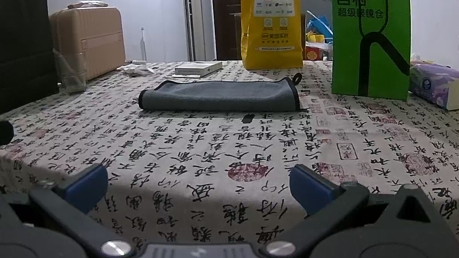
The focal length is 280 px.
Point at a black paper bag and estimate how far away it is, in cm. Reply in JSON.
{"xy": [3, 26], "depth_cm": 54.8}
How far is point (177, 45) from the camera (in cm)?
363.3
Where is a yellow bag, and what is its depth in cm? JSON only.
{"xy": [271, 12], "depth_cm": 74.1}
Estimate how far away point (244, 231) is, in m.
0.242
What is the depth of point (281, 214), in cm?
23.4
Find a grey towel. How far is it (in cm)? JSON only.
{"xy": [260, 96], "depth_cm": 47.8}
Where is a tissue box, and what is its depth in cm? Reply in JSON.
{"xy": [426, 75], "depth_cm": 42.8}
